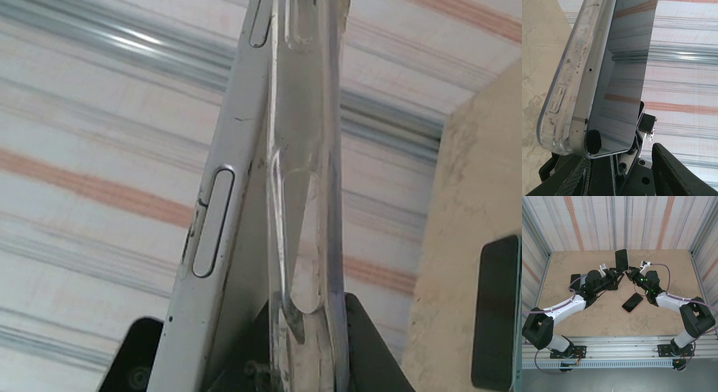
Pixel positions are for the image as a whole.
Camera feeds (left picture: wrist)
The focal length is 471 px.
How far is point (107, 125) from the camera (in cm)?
73.7
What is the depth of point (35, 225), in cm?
67.6
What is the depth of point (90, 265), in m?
0.673
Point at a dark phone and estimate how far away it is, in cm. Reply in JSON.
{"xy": [492, 311], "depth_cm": 46.3}
